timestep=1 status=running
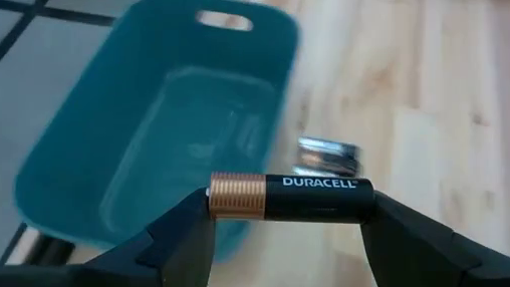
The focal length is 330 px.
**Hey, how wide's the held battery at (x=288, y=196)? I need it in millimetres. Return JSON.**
{"estimate_mm": 13}

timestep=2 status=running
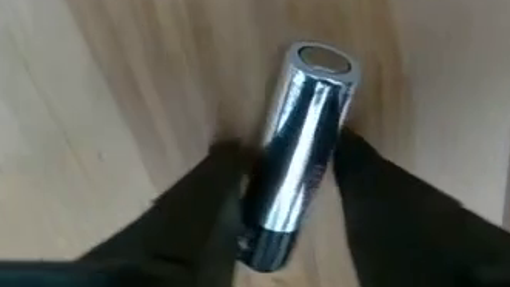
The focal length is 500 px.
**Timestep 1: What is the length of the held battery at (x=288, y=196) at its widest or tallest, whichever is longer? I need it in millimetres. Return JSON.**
{"estimate_mm": 48}

